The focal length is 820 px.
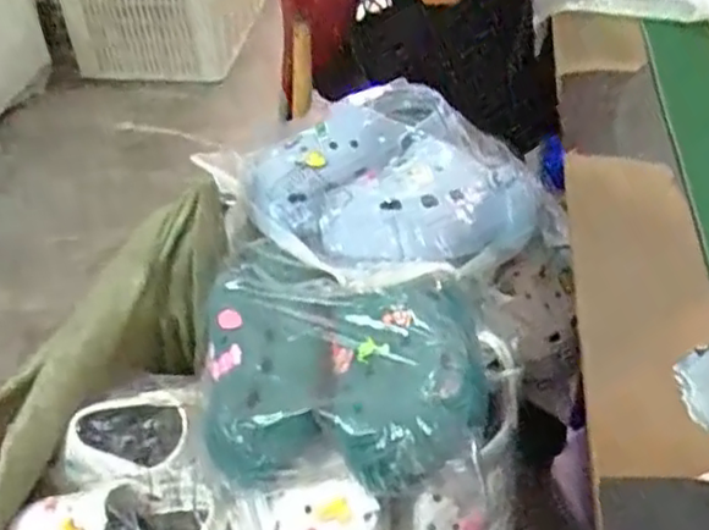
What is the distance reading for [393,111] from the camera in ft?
2.781

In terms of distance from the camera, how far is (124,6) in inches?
72.62

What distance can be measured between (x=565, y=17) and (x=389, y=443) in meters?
0.662

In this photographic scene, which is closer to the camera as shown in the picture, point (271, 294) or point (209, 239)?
point (271, 294)

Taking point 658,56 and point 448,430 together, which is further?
point 658,56

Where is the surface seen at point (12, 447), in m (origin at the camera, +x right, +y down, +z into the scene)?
(-0.342, 0.183, 0.816)

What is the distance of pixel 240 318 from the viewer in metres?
0.706

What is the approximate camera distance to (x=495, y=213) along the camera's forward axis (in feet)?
2.703

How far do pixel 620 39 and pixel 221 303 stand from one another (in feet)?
1.838

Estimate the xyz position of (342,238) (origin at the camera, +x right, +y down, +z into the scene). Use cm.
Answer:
(-1.1, -2.5, 76.3)

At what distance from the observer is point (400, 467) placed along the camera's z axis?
0.600 m

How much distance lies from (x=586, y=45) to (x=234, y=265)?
1.651 ft

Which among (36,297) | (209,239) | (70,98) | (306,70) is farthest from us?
(70,98)

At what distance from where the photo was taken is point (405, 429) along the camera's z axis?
597 millimetres

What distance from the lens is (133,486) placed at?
0.749m

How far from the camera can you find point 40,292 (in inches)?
64.96

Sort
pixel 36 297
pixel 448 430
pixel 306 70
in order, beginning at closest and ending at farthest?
pixel 448 430 < pixel 306 70 < pixel 36 297

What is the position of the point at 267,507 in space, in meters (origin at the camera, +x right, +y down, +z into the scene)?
(-0.076, 0.211, 0.713)

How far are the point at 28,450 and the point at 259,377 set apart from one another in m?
0.292

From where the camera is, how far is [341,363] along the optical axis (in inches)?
26.29

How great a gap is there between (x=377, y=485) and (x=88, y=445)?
0.310 m

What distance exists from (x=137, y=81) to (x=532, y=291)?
1.506 m

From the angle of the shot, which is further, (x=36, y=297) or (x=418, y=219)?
(x=36, y=297)
